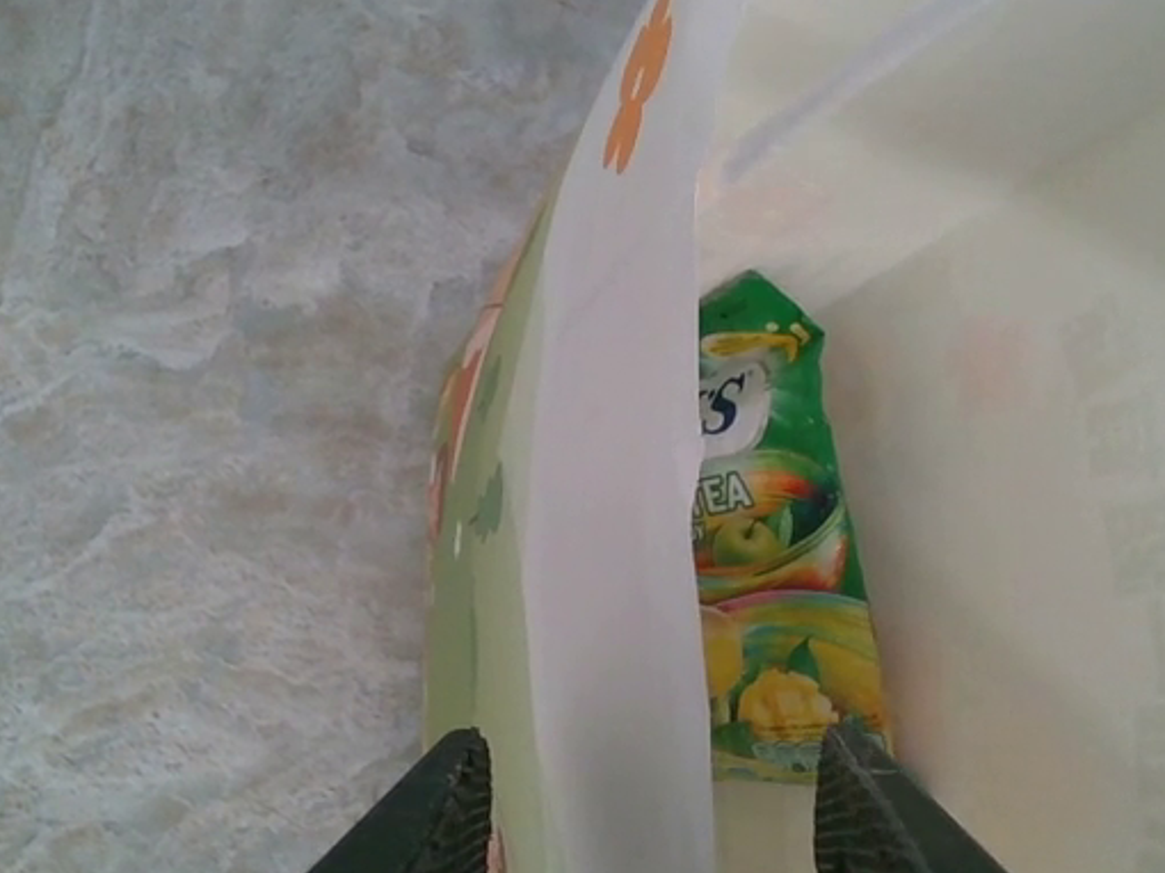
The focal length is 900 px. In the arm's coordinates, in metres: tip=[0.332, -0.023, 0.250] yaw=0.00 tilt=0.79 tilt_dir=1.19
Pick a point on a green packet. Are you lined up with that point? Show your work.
Green packet: at (777, 574)
Going straight down, the gripper lands at: (411, 712)
Offset right in the picture: about 0.096 m
Offset up in the picture: about 0.041 m
Picture right, in the arm's axes = (cos(yaw), sin(yaw)) = (cos(0.00), sin(0.00)) = (1.000, 0.000)
Picture up, in the arm's axes = (-sin(yaw), cos(yaw)) = (0.000, 1.000)
Move = offset right * picture right + offset up * picture up = 0.096 * (1.000, 0.000) + 0.041 * (0.000, 1.000) = (0.096, 0.041) m
Target = tip + move = (0.332, -0.023) + (0.096, 0.041) = (0.428, 0.018) m
Distance to move = sqrt(0.096^2 + 0.041^2) = 0.104 m
Lined up (within 0.02 m)? 0.104 >= 0.02, so no
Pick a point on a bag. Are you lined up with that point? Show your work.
Bag: at (1051, 165)
Going straight down, the gripper lands at: (411, 712)
Offset right in the picture: about 0.118 m
Offset up in the picture: about 0.125 m
Picture right, in the arm's axes = (cos(yaw), sin(yaw)) = (cos(0.00), sin(0.00)) = (1.000, 0.000)
Picture up, in the arm's axes = (-sin(yaw), cos(yaw)) = (0.000, 1.000)
Move = offset right * picture right + offset up * picture up = 0.118 * (1.000, 0.000) + 0.125 * (0.000, 1.000) = (0.118, 0.125) m
Target = tip + move = (0.332, -0.023) + (0.118, 0.125) = (0.450, 0.102) m
Distance to move = sqrt(0.118^2 + 0.125^2) = 0.172 m
Lined up (within 0.02 m)? 0.172 >= 0.02, so no
